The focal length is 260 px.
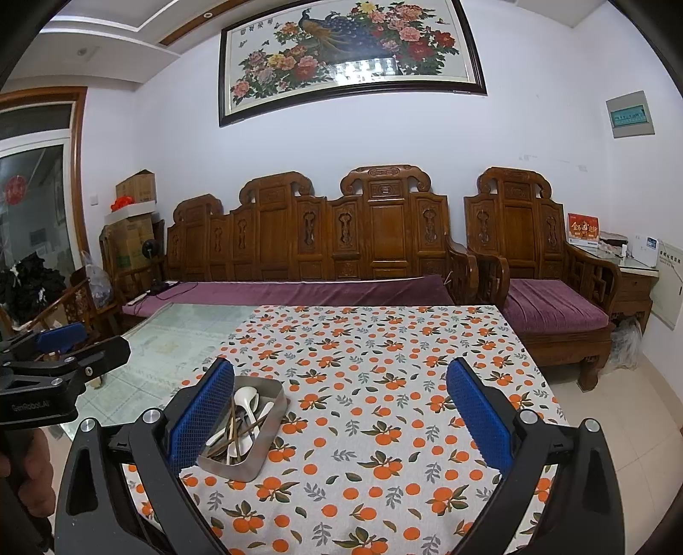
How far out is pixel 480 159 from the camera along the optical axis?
125.1 centimetres

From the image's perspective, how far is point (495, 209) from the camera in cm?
127.6

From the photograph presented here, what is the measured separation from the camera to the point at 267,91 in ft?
4.478

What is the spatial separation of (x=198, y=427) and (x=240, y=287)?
1.590m

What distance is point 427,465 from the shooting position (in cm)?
31.7

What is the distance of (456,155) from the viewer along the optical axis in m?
1.284

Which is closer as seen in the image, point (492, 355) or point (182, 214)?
point (492, 355)

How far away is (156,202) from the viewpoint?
1853 millimetres

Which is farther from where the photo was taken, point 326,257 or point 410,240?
point 326,257

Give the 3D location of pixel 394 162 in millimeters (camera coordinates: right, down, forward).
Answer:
(316, -730, 1388)

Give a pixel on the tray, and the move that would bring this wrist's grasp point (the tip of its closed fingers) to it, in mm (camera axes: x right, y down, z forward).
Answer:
(251, 462), offset (-131, 220, 180)

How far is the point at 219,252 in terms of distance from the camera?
1723 mm

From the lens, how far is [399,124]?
130.4cm

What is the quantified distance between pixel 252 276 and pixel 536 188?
1919mm

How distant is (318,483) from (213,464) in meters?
0.159

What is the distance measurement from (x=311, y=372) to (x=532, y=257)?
142.5 centimetres

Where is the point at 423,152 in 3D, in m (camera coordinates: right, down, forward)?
(0.483, -0.786, 1.328)

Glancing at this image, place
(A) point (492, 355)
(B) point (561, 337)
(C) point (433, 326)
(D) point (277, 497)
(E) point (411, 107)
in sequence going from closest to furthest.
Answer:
(D) point (277, 497), (A) point (492, 355), (C) point (433, 326), (B) point (561, 337), (E) point (411, 107)
